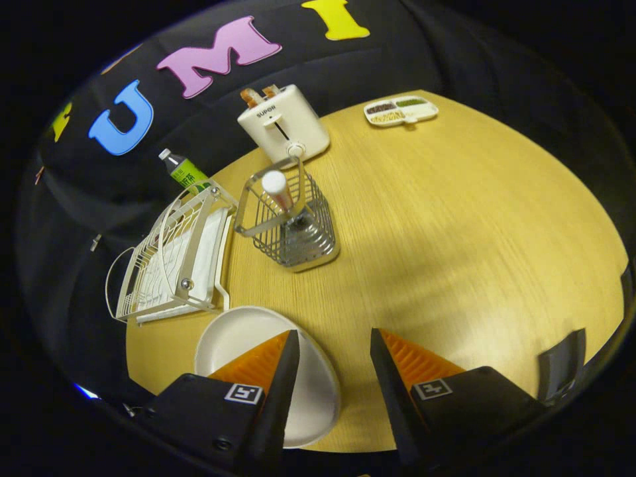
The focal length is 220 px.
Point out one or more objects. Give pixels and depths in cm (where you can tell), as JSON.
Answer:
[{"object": "seasoning bottle", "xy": [278, 188]}, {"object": "green-labelled bottle", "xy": [183, 170], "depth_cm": 44.0}, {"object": "wooden table", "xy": [448, 224], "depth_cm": 20.9}, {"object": "white plate", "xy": [243, 338], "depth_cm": 23.3}, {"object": "small divided tray", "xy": [401, 110], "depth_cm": 36.7}, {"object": "white dish rack", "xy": [173, 261], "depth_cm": 43.9}]

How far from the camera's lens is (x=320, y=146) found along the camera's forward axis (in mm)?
390

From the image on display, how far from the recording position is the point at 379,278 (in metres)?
0.213

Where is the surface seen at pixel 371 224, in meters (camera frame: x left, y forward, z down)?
(-0.064, 0.258, -0.020)

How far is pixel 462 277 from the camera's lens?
0.171 m

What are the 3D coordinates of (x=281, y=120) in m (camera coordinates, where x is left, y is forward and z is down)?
(0.070, 0.333, -0.242)

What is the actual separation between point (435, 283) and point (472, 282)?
0.123 ft

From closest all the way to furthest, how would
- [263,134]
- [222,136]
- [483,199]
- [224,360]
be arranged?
[483,199], [224,360], [263,134], [222,136]

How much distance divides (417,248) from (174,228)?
632 millimetres

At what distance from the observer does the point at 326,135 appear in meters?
0.395

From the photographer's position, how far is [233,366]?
9.0 centimetres

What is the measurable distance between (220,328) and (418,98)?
2.199ft

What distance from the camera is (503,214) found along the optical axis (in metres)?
0.180

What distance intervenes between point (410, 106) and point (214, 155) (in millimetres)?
678

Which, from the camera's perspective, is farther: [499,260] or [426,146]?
[426,146]

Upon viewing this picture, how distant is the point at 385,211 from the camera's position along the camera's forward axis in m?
0.260

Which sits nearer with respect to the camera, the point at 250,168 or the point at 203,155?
the point at 250,168

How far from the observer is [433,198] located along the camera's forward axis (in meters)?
0.237
